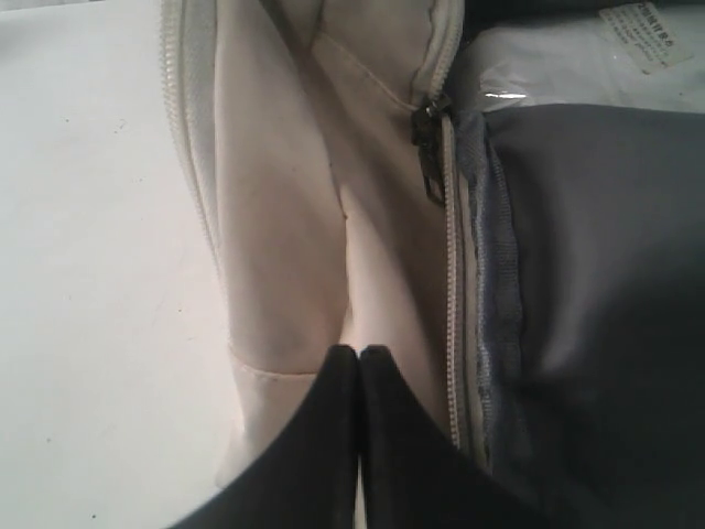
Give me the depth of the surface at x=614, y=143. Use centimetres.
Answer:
Depth: 13.5cm.
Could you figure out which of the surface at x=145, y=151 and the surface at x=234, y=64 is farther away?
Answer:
Looks like the surface at x=145, y=151.
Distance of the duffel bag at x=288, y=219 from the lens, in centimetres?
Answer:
About 13.5cm.
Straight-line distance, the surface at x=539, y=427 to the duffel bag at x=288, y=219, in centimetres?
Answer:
I get 7.8cm.
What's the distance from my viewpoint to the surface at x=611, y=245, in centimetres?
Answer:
Somewhere near 12.6cm.
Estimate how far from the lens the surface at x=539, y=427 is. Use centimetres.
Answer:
Its depth is about 13.0cm.
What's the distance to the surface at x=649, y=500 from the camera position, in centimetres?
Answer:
Close to 13.1cm.
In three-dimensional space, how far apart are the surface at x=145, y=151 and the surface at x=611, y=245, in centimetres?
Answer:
Estimated: 38.1cm.
